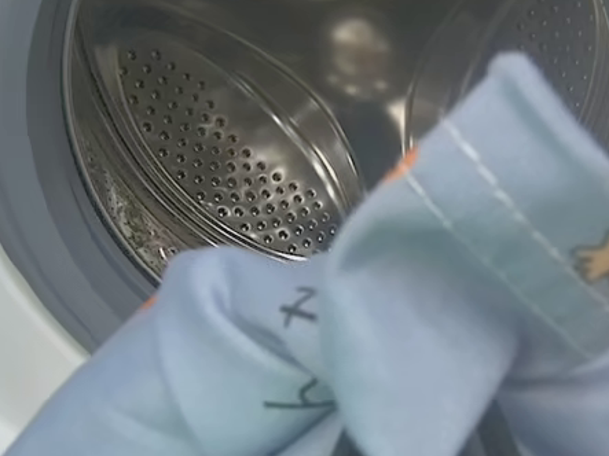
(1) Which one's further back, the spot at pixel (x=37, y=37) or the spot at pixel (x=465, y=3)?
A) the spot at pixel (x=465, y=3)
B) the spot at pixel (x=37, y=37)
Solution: A)
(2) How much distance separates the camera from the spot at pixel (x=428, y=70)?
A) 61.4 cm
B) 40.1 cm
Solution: A)
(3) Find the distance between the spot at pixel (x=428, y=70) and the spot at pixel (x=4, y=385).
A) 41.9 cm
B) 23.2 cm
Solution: A)
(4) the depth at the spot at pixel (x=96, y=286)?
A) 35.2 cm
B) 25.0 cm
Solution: A)
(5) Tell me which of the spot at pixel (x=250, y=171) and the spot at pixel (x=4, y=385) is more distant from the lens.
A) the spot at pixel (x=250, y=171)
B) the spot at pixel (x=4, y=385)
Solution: A)
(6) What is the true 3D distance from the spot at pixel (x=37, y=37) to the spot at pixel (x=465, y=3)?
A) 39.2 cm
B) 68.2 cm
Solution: A)
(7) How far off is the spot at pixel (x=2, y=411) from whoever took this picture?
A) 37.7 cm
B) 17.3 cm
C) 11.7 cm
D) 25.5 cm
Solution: A)
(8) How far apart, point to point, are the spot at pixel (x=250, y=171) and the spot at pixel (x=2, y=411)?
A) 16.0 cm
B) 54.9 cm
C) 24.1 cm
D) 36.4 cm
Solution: D)
